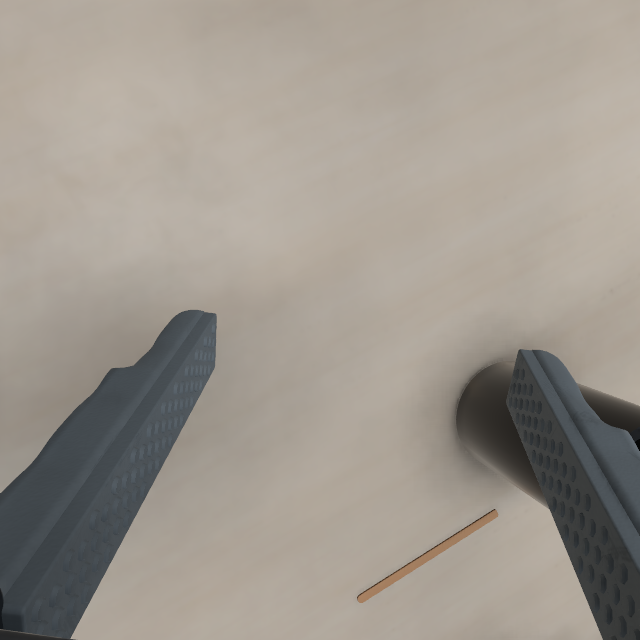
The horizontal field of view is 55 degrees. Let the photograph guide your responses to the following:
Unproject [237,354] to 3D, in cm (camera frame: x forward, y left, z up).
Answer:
(34.4, 4.6, -1.9)

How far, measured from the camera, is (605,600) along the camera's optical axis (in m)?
0.099

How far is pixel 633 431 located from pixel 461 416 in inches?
4.76

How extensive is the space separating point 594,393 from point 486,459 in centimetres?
7.7

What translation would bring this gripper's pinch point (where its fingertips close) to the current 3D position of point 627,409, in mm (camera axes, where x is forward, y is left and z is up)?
(126, -136, -33)

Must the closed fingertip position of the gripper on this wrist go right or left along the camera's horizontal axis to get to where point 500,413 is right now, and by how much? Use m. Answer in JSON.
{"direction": "right", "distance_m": 0.091}

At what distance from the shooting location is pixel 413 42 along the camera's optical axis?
346 millimetres

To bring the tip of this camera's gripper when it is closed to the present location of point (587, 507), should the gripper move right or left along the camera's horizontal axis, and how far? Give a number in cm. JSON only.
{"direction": "right", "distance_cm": 3.6}

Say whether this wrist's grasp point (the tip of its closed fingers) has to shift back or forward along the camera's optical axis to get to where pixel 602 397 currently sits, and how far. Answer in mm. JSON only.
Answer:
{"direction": "forward", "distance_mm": 145}

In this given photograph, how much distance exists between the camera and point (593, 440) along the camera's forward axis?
121 mm

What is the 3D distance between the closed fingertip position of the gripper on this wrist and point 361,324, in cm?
19.6

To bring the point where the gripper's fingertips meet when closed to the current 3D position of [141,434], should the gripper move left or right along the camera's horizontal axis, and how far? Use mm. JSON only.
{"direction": "left", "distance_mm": 44}

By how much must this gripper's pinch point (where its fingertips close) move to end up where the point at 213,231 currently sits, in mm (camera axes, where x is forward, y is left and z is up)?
(162, 69, 58)

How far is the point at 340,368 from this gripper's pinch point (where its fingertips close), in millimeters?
197

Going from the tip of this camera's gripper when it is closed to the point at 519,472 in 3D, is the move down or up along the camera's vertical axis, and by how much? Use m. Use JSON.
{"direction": "down", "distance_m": 0.072}

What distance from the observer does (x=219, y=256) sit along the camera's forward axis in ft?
1.090

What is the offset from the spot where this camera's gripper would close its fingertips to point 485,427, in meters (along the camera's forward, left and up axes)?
(0.190, -0.085, -0.053)

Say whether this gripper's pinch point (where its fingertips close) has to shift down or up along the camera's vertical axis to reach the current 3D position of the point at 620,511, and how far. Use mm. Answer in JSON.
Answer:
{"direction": "down", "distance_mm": 22}

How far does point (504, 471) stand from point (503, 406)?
0.037 metres

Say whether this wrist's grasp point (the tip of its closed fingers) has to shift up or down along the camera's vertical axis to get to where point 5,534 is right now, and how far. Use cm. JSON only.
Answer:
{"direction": "down", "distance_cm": 1.9}
